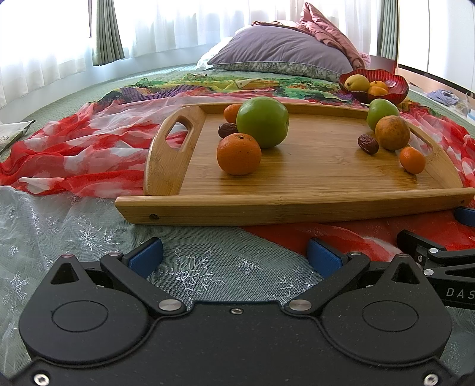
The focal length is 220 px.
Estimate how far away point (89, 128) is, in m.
0.36
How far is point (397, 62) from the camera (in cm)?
119.1
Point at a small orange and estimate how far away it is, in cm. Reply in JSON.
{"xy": [238, 153], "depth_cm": 18.8}
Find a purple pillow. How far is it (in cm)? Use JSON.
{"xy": [261, 48], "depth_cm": 84.5}
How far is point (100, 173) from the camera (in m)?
0.20
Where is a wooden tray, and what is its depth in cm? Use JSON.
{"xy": [317, 176], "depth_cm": 20.4}
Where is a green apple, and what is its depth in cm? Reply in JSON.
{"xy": [263, 118], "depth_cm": 21.7}
